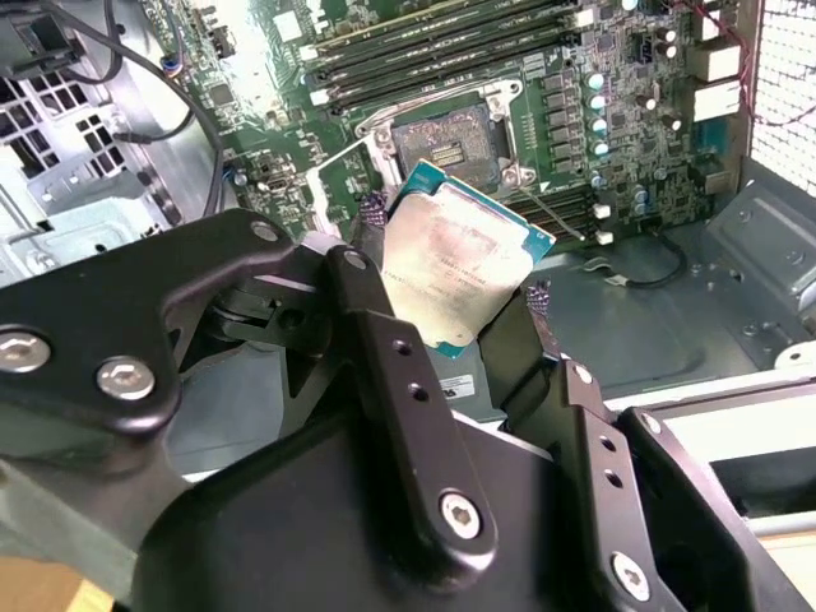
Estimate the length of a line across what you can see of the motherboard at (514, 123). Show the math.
True size ≈ 29.9 cm
Endpoints: (217, 123), (715, 123)
Apparent size = 715 − 217 = 498 px
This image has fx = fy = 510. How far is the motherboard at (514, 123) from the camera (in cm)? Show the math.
Depth = focal length × true size ÷ apparent size = 510 × 29.9 ÷ 498 = 30.6 cm
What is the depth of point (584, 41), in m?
0.28
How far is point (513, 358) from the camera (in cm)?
13.8
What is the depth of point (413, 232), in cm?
13.8
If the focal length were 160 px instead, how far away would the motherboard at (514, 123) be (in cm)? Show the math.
Depth = focal length × true size ÷ apparent size = 160 × 29.9 ÷ 498 = 9.6 cm
